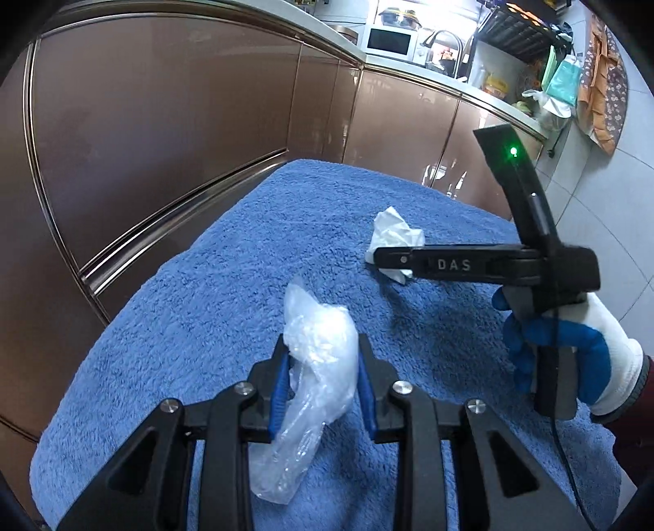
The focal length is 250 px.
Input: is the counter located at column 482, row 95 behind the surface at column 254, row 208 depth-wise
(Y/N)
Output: Y
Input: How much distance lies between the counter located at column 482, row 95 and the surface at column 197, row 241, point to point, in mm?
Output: about 1191 mm
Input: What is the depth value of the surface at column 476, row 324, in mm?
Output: about 197 mm
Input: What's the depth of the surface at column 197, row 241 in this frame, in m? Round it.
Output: about 0.22 m
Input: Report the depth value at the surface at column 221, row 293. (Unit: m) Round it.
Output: about 0.18 m
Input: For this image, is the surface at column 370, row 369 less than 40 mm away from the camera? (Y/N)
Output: N
